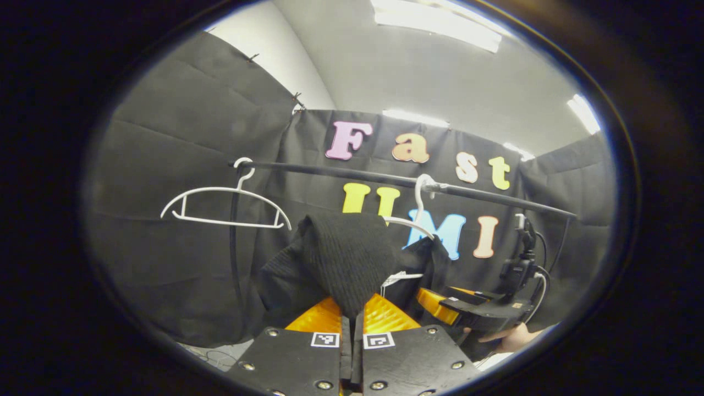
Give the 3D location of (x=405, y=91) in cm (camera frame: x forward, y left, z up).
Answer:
(220.5, -85.9, 199.2)

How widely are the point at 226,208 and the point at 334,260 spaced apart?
93.9 cm

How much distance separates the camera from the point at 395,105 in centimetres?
262.7

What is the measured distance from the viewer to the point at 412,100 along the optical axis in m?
2.36

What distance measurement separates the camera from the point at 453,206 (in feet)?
2.64

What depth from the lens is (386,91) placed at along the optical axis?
2.37m

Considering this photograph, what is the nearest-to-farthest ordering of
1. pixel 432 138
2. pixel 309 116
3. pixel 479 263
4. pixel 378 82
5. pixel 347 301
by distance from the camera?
pixel 347 301, pixel 479 263, pixel 432 138, pixel 309 116, pixel 378 82

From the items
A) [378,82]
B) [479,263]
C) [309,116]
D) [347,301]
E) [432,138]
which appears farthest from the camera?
[378,82]

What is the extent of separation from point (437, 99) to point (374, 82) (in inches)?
42.09

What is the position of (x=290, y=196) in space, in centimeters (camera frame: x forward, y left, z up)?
(100.7, 36.9, 2.5)

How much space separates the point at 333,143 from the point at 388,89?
2.15 meters

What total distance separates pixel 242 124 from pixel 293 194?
604 millimetres

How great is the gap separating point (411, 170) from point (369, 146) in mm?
328

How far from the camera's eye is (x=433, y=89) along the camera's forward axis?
1.94 m

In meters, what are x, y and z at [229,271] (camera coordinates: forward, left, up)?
(0.745, 0.703, -0.467)

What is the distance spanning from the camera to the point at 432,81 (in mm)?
1786

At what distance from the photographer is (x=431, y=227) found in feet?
2.69

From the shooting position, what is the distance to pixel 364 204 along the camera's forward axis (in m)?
0.95

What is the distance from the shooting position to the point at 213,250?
677 millimetres

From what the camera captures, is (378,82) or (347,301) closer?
(347,301)

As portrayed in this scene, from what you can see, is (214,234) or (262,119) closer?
(214,234)

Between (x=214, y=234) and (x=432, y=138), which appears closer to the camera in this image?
(x=214, y=234)

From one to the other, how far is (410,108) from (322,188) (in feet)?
8.64
